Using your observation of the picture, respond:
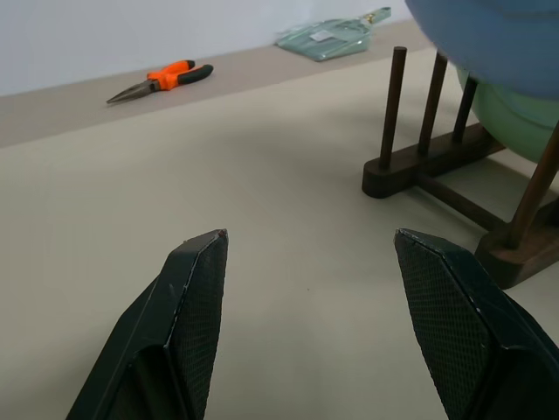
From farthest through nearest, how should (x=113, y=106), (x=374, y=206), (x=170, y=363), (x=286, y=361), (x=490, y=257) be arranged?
(x=113, y=106) > (x=374, y=206) > (x=490, y=257) > (x=286, y=361) > (x=170, y=363)

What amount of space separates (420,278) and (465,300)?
21mm

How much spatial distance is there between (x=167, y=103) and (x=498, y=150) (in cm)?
34.9

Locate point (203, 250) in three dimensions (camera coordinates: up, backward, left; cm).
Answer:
(-0.9, -8.1, 1.8)

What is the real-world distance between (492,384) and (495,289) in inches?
0.69

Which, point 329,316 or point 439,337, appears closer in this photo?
point 439,337

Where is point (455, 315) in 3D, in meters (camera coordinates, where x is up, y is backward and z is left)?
(-0.021, -0.069, -0.036)

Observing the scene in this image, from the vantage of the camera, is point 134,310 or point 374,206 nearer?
point 134,310

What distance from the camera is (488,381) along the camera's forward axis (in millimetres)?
61

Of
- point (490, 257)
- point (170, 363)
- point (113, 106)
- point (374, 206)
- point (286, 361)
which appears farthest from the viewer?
point (113, 106)

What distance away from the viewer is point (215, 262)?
0.294ft

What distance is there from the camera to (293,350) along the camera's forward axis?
136mm

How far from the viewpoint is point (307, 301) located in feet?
0.526

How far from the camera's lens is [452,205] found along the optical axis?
22.0cm

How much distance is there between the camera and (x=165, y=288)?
0.068 m

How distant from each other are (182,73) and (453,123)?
0.347 meters

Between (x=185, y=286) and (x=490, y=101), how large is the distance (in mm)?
237

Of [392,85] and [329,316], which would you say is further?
[392,85]

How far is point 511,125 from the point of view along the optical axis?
210mm

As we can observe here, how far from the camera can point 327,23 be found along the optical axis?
2.035 ft

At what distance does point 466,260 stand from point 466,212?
0.156 meters

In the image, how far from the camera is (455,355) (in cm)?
7.0

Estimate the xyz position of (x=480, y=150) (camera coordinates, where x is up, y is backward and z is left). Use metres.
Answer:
(0.048, -0.269, -0.158)
